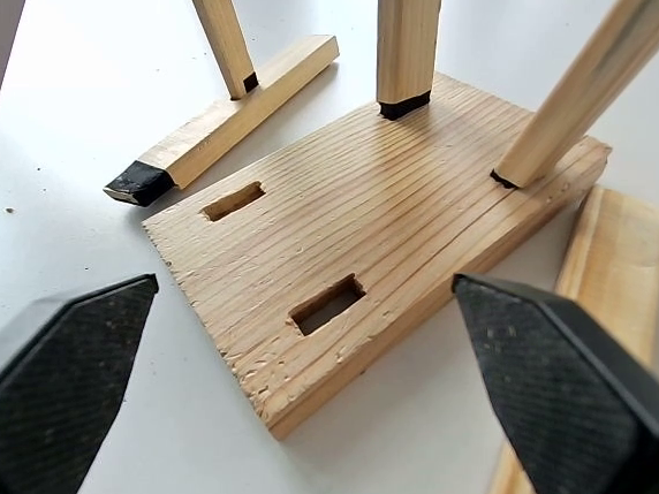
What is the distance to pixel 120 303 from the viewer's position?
0.257 feet

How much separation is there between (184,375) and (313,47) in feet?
0.932

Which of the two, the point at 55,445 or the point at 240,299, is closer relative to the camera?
the point at 55,445

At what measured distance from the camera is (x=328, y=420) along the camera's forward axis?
0.145 metres

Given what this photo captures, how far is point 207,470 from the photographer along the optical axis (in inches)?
5.36

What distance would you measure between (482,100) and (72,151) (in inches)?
12.26

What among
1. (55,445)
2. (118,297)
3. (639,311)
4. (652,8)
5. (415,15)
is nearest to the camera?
(55,445)

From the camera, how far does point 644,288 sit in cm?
15.1

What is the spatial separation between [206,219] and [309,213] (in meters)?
0.057

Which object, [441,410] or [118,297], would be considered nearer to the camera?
[118,297]

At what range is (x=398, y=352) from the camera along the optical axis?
161 millimetres

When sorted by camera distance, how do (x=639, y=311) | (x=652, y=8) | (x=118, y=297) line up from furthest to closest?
(x=639, y=311) > (x=652, y=8) > (x=118, y=297)

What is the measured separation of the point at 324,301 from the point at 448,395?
67 millimetres

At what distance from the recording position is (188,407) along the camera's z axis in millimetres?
152

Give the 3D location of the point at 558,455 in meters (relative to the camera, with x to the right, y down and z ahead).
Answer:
(0.039, 0.036, 0.060)

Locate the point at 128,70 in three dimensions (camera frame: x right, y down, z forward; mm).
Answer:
(-205, -180, 360)

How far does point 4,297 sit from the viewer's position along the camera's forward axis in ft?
0.642

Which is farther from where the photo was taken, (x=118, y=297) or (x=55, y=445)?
(x=118, y=297)

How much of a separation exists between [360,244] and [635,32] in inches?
4.86

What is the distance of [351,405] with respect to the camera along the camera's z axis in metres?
0.148

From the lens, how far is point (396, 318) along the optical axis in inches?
5.78

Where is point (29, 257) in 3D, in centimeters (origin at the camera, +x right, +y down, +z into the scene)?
(-18.8, 0.7, 21.4)
